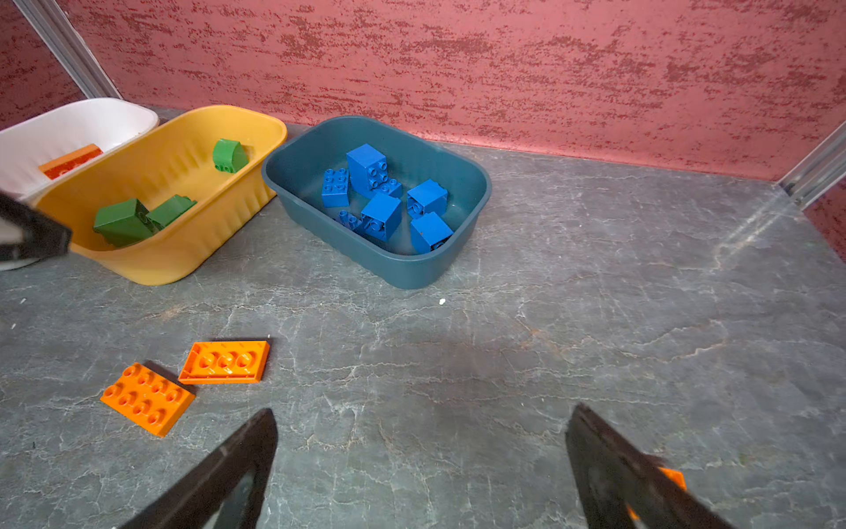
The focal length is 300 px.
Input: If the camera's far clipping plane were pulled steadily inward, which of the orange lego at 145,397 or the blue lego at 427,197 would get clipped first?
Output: The blue lego.
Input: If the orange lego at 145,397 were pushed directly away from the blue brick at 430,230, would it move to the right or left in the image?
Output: Left.
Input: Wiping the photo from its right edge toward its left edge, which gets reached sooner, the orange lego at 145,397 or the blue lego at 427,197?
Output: The blue lego.
